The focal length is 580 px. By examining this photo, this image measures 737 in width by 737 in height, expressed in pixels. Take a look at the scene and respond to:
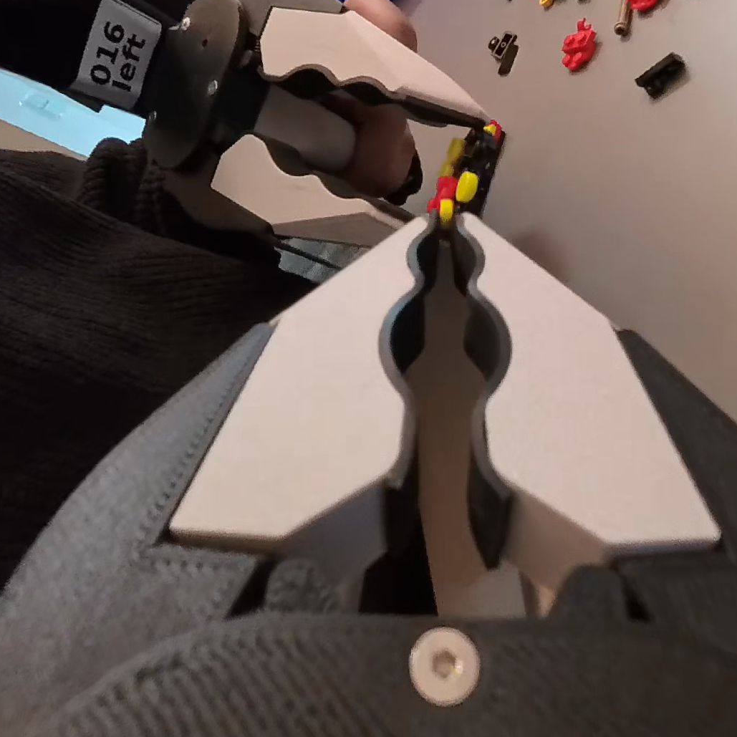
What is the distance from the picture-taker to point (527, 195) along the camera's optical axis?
24.2 centimetres

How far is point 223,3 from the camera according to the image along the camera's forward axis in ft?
0.70

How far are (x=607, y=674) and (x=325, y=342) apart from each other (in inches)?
2.29

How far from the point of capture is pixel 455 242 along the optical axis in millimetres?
120

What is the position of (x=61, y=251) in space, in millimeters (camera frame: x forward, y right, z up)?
(324, -160, 68)

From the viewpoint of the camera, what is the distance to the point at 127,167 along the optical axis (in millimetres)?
420

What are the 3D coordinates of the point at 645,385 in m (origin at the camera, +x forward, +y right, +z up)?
(0.081, 0.041, -0.002)

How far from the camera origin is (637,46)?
7.99 inches

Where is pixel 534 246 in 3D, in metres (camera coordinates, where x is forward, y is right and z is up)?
(0.228, 0.070, 0.053)

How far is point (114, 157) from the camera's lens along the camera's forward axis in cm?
38.0

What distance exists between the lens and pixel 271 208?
0.20 meters

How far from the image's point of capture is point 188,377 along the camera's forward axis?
1.015 feet

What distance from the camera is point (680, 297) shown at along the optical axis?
16.1 cm
